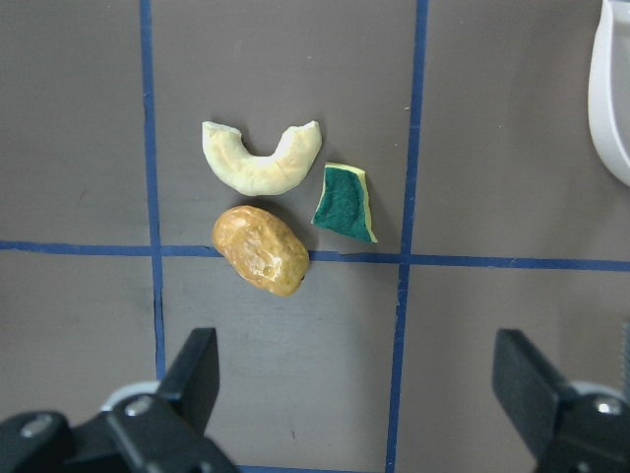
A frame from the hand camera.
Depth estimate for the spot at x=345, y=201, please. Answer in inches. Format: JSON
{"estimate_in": 15.6}
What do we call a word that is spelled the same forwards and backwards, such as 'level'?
Such a word is called a palindrome.
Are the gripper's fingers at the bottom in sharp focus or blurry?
Somewhat blurry
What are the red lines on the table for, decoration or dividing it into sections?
The lines are blue, not red; they divide it into sections.
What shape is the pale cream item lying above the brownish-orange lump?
It is curved like a crescent or a letter U.
